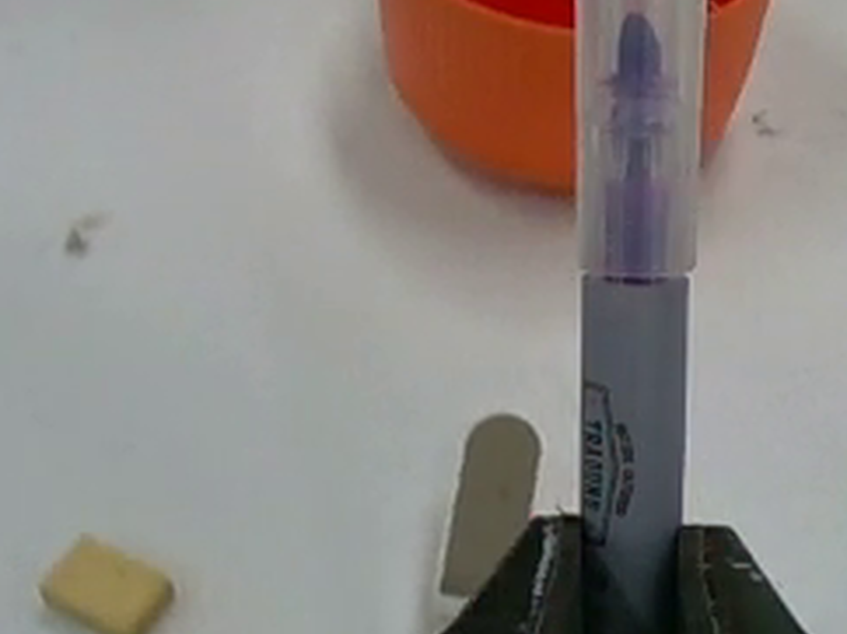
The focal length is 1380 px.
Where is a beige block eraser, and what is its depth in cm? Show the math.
Position in the image: (106, 590)
Edge pixels: (56, 562), (158, 617)
Size in pixels = sqrt((158 - 56)^2 + (617 - 562)^2) = 116 px
True size: about 3.6 cm
Distance = focal length * true size / size in pixels = 1380 * 3.6 / 116 = 42.8 cm
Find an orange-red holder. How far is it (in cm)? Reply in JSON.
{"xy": [481, 33], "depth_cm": 46.1}
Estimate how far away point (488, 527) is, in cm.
41.0
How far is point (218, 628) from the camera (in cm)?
41.8
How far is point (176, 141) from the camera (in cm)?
53.2
